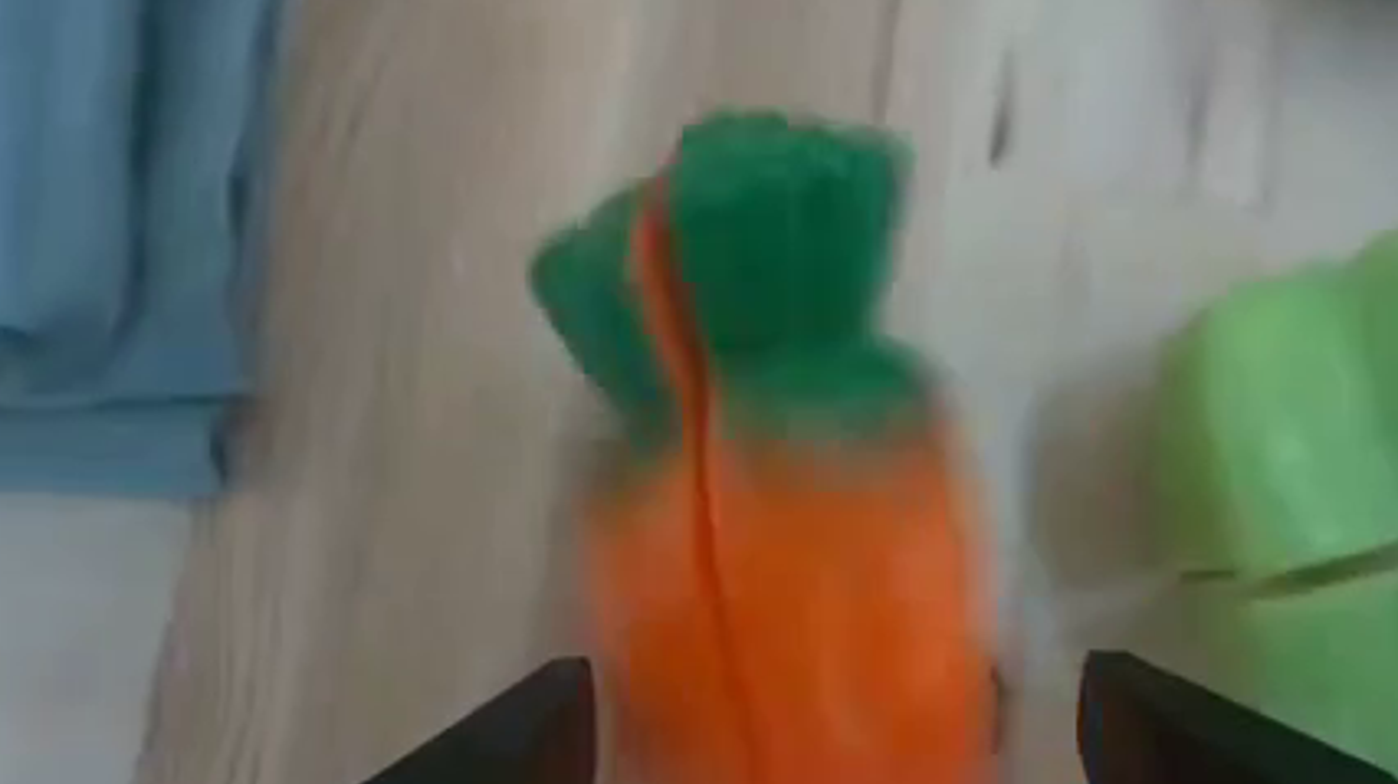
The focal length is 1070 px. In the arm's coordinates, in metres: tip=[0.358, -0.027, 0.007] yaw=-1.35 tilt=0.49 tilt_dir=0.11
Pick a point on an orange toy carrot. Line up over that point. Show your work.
Orange toy carrot: pixel (782, 569)
Where the gripper would land: (844, 690)
Gap right in the picture ≈ -0.008 m
Gap up in the picture ≈ 0.012 m
Picture right, in the arm's axes = (cos(yaw), sin(yaw)) = (cos(-1.35), sin(-1.35)) = (0.219, -0.976)
Picture up, in the arm's axes = (-sin(yaw), cos(yaw)) = (0.976, 0.219)
Move = gap right · picture right + gap up · picture up = -0.008 · (0.219, -0.976) + 0.012 · (0.976, 0.219) = (0.010, 0.010) m
Target = tip + move = (0.358, -0.027) + (0.010, 0.010) = (0.368, -0.017) m
Distance to move = √(0.010² + 0.010²) = 0.014 m
Lined up before the move (within 0.02 m)? 0.014 < 0.02, so yes
